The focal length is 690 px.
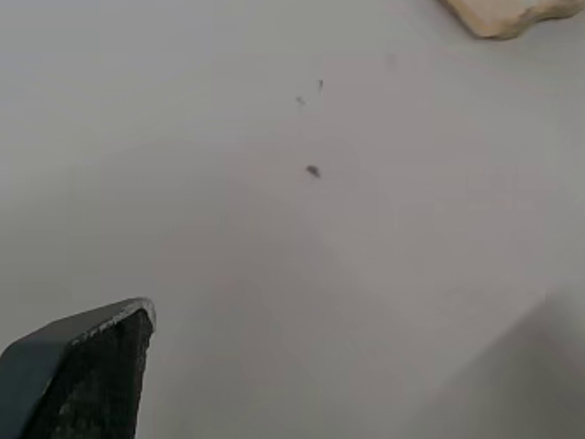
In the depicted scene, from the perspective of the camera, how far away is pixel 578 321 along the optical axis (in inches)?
4.31

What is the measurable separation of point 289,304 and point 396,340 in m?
0.019

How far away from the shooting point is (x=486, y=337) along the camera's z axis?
4.28 inches

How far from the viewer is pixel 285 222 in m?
0.124

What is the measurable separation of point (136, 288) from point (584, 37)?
0.375 feet

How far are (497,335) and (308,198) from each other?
0.042 m

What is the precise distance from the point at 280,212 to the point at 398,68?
0.047 meters

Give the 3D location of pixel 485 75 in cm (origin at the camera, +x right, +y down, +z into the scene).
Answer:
(4.2, -3.1, 14.8)

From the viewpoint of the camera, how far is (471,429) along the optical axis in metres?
0.099

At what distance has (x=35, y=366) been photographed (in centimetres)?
7.0

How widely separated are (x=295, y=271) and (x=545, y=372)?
44mm

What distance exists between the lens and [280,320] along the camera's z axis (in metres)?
0.112

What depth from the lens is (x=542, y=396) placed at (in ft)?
0.334

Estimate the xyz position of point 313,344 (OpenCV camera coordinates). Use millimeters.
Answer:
(3, 20, 109)

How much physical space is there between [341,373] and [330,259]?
0.86 inches

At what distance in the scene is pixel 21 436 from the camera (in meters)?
0.061

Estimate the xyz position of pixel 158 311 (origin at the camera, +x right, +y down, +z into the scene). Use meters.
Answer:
(-0.022, 0.015, 0.113)

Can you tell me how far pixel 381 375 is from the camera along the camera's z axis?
10.5 centimetres
